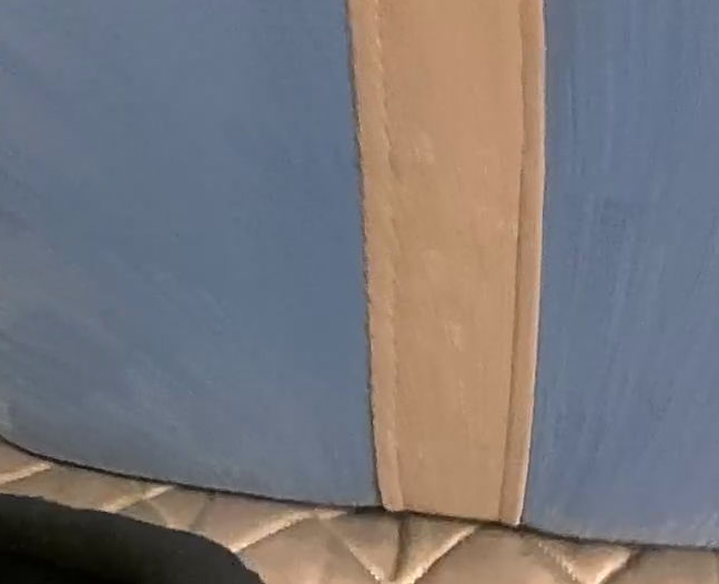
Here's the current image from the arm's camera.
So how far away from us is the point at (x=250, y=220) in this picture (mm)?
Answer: 212 mm.
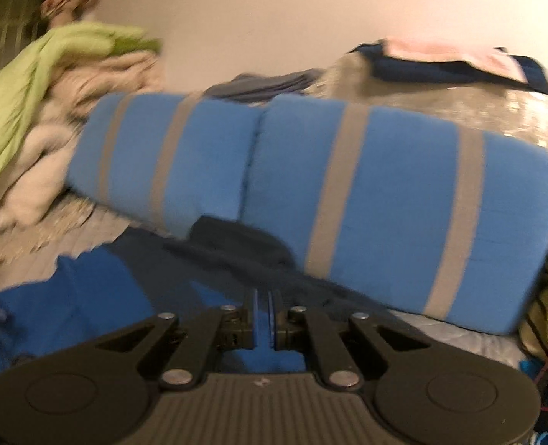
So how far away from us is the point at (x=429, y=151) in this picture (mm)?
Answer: 407 mm.
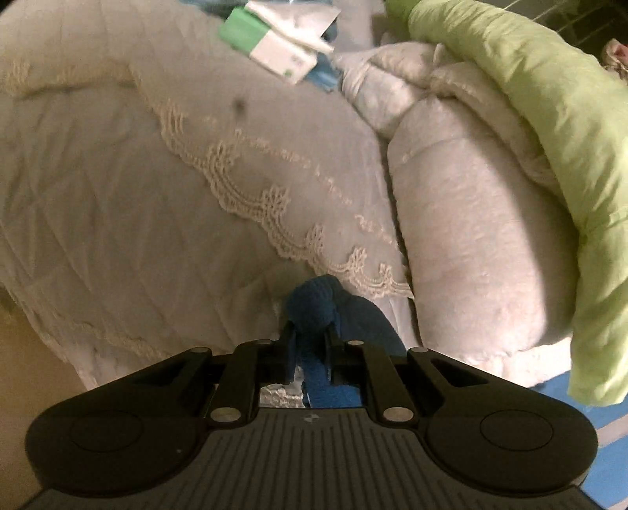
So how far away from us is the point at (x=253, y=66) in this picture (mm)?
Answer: 259 mm.
